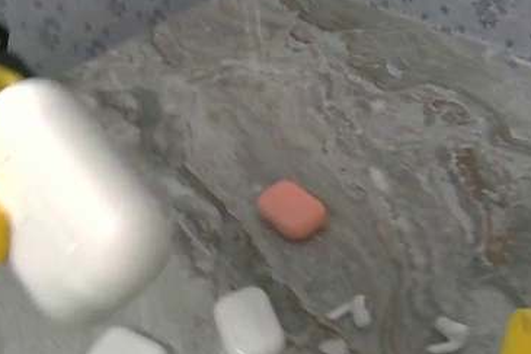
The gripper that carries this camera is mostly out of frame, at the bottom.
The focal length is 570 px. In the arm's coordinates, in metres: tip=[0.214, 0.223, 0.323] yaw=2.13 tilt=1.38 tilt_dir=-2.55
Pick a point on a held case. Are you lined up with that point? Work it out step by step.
Held case: pixel (61, 200)
Where the gripper would land if it went straight down: below the image
Gap right in the image ≈ -0.035 m
Gap up in the image ≈ 0.038 m
Image right, in the arm's axes = (cos(yaw), sin(yaw)) = (cos(2.13), sin(2.13)) = (-0.531, 0.848)
Image up, in the arm's axes = (-sin(yaw), cos(yaw)) = (-0.848, -0.531)
Move = gap right × image right + gap up × image up = -0.035 × (-0.531, 0.848) + 0.038 × (-0.848, -0.531) = (-0.014, -0.050) m
Goal = tip + move = (0.214, 0.223) + (-0.014, -0.050) = (0.200, 0.173) m
Distance to move = √((-0.014)² + (-0.050)²) = 0.052 m
Lined up (within 0.02 m)? 0.052 ≥ 0.02, so no
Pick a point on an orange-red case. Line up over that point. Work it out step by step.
Orange-red case: pixel (291, 210)
Where the gripper would land if it went straight down: below the image
Gap right in the image ≈ 0.022 m
Gap up in the image ≈ 0.301 m
Image right, in the arm's axes = (cos(yaw), sin(yaw)) = (cos(2.13), sin(2.13)) = (-0.531, 0.848)
Image up, in the arm's axes = (-sin(yaw), cos(yaw)) = (-0.848, -0.531)
Move = gap right × image right + gap up × image up = 0.022 × (-0.531, 0.848) + 0.301 × (-0.848, -0.531) = (-0.267, -0.141) m
Goal = tip + move = (0.214, 0.223) + (-0.267, -0.141) = (-0.053, 0.082) m
Distance to move = √((-0.267)² + (-0.141)²) = 0.302 m
Already lined up (within 0.02 m)? 0.302 ≥ 0.02, so no
